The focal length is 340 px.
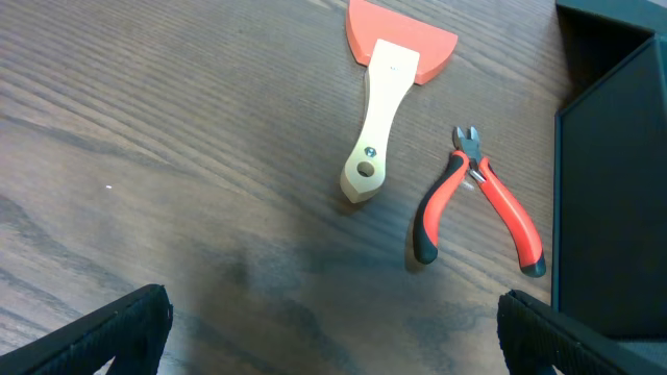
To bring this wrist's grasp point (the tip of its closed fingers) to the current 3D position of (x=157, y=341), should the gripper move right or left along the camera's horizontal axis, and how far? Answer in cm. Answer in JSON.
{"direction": "left", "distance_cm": 4.7}

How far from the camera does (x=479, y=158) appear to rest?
0.748ft

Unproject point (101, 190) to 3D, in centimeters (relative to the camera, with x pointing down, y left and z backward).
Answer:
(0.1, 12.7, -18.1)

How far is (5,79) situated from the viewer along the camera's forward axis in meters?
0.199

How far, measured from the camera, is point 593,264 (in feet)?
0.589

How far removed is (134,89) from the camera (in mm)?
212

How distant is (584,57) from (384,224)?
0.904ft

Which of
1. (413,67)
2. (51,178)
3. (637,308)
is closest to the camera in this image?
(637,308)

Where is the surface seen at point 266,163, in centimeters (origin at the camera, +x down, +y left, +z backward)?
(-1.6, 4.3, -20.7)

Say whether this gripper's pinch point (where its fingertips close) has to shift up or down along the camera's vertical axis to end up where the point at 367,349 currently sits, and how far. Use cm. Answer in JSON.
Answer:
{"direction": "down", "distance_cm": 4.8}

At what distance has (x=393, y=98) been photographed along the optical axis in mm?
225

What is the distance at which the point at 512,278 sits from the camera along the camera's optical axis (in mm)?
204

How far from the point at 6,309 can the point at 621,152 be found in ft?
1.040

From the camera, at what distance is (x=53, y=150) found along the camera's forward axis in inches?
7.31

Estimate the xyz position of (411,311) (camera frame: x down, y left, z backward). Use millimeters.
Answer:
(67, -40, -184)

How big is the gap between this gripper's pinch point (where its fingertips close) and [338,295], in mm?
88

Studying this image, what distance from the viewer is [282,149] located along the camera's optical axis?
0.213 meters

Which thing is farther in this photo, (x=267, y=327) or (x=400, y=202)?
(x=400, y=202)

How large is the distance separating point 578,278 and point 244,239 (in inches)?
7.31

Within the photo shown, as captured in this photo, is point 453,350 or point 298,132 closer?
point 453,350

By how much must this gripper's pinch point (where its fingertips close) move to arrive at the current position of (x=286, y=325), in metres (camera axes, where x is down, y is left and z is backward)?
(0.035, 0.025, -0.074)

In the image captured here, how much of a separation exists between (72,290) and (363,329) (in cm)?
14.3

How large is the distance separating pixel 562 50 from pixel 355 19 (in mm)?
203

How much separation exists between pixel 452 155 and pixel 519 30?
18.1cm

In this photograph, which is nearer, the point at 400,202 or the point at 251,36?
the point at 400,202

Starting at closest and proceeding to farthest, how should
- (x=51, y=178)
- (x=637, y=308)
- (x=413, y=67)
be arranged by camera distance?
(x=637, y=308) < (x=51, y=178) < (x=413, y=67)

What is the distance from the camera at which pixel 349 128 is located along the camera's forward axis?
22.9 cm
